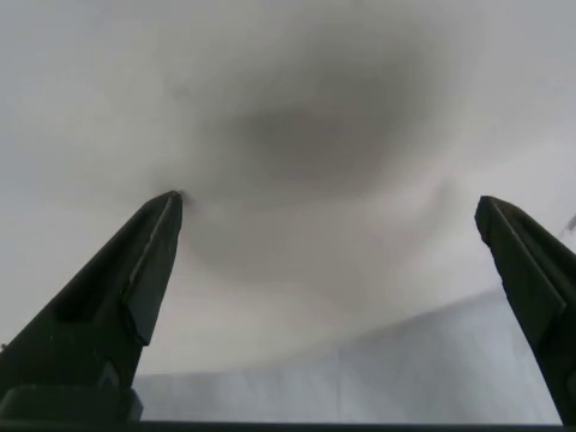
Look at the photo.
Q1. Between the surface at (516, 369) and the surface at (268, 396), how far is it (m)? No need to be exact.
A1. 0.41

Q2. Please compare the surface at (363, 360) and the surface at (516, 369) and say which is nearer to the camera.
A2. surface at (516, 369)

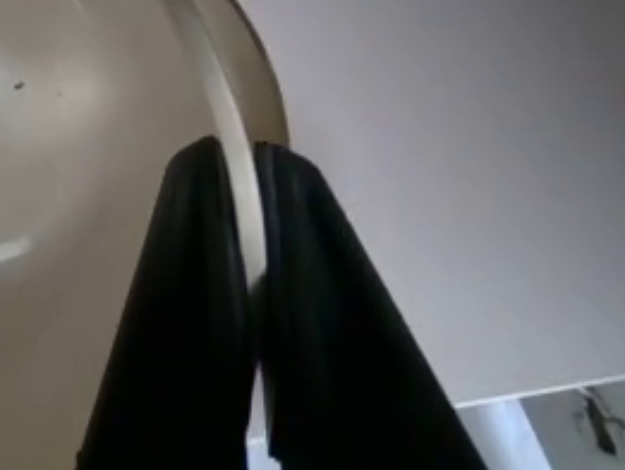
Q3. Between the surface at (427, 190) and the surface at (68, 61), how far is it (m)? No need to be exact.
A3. 0.09

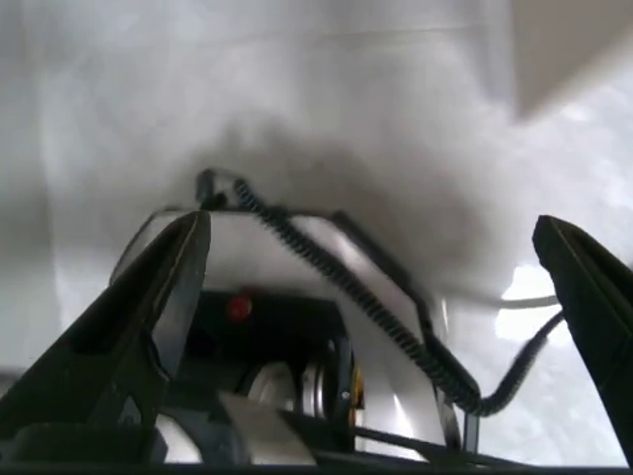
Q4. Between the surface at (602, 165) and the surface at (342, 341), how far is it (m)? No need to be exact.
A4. 0.45

